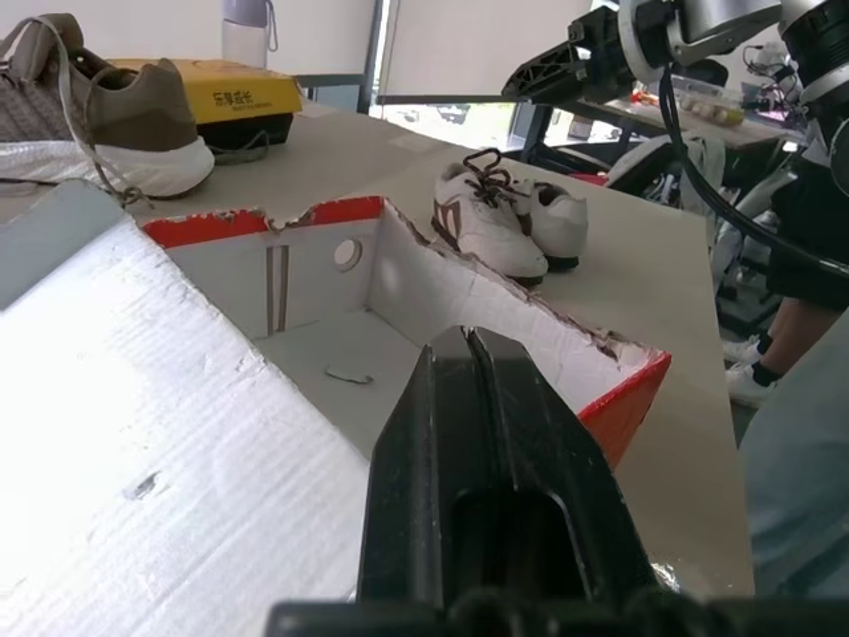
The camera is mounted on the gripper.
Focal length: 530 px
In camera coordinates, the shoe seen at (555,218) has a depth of 0.436 metres.
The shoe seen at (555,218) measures 0.052 metres across.
